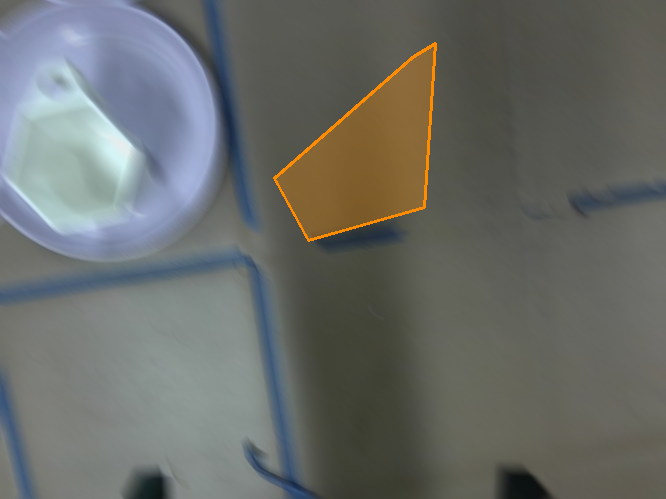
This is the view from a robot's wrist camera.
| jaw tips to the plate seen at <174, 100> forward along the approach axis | 300 mm |
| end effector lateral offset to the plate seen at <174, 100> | left by 110 mm |
